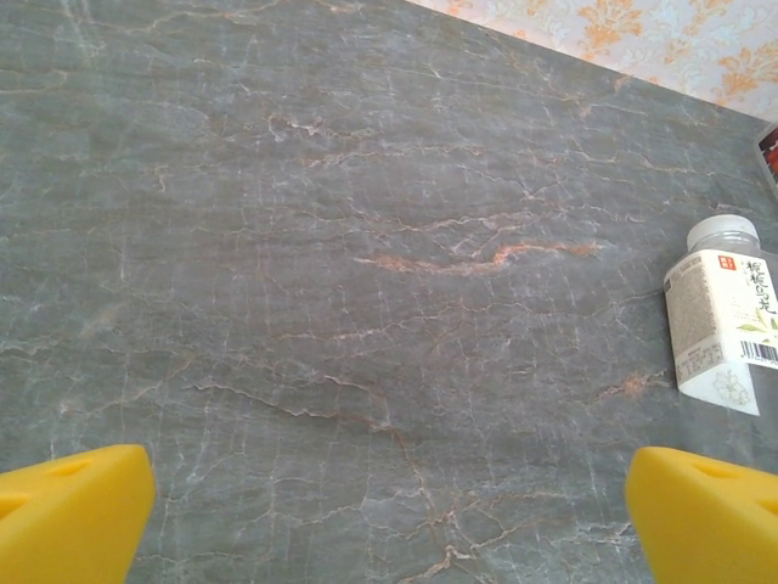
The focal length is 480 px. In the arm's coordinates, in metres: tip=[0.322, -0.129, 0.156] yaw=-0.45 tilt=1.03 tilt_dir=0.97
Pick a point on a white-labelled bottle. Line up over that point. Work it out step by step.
White-labelled bottle: pixel (723, 316)
Where the gripper would land: (316, 538)
Gap right in the image ~ 0.215 m
Gap up in the image ~ 0.111 m
Image right, in the arm's axes = (cos(yaw), sin(yaw)) = (cos(-0.45), sin(-0.45)) = (0.900, -0.435)
Image up, in the arm's axes = (-sin(yaw), cos(yaw)) = (0.435, 0.900)
Move = gap right * image right + gap up * image up = 0.215 * (0.900, -0.435) + 0.111 * (0.435, 0.900) = (0.242, 0.006) m
New position = tip + move = (0.322, -0.129) + (0.242, 0.006) = (0.564, -0.123) m
Length of the move = sqrt(0.242**2 + 0.006**2) = 0.242 m
Lined up to begin with (within 0.02 m)? 0.242 >= 0.02, so no
